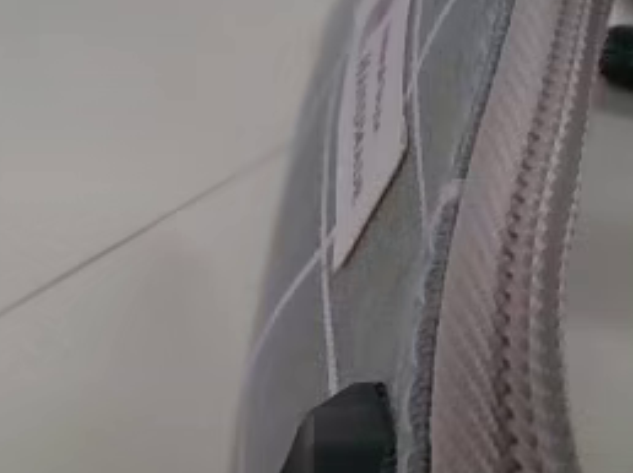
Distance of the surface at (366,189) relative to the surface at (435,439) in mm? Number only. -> 62
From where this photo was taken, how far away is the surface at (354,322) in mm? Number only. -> 111
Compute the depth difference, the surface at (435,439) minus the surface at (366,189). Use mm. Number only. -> -58
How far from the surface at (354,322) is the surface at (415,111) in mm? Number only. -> 27
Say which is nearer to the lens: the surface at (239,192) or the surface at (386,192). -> surface at (386,192)
